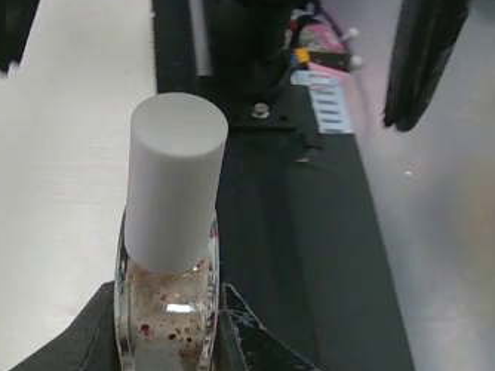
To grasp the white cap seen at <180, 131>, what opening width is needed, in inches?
0.6 in
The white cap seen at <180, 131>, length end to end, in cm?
3.4 cm
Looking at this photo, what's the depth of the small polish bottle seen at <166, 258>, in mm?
109 mm
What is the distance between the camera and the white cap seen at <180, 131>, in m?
0.093 m
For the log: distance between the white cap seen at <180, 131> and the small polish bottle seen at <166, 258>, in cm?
2.6 cm
